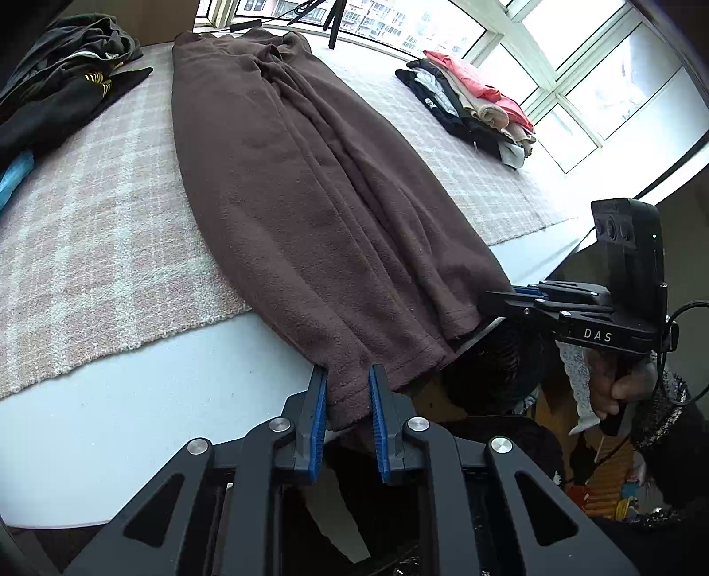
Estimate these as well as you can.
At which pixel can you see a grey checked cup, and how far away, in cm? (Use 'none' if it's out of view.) none
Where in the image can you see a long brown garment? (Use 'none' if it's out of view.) <310, 200>
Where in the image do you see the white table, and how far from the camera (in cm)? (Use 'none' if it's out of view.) <133, 399>, 9.3 cm
